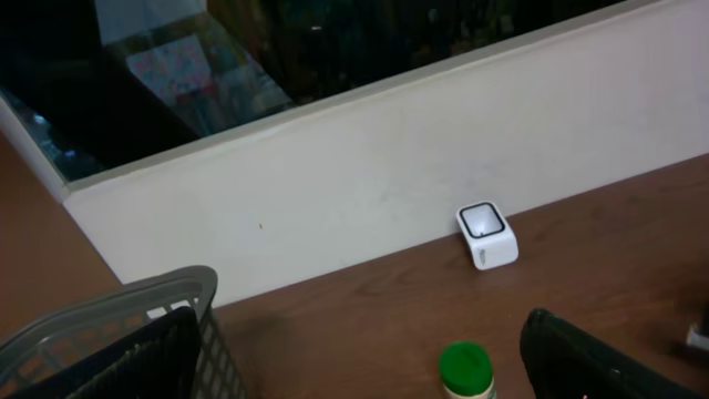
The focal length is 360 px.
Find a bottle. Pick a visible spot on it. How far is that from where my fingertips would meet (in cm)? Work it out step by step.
Where the fingertips would meet: pixel (353, 327), depth ≈ 9.5 cm
Bottle: pixel (463, 366), depth ≈ 45.2 cm
Ahead = object depth - fingertip depth = 45.2 - 9.5 = 35.7 cm
Right of the fingertips ≈ 13.5 cm
Down from the fingertips ≈ 17.7 cm
Straight-line distance = √(ahead² + right² + down²) = √(35.7² + 13.5² + 17.7²) = 42.1 cm
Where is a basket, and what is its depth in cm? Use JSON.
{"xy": [64, 337], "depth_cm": 47.5}
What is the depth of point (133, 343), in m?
0.072
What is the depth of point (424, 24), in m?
0.690
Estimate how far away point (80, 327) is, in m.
0.476
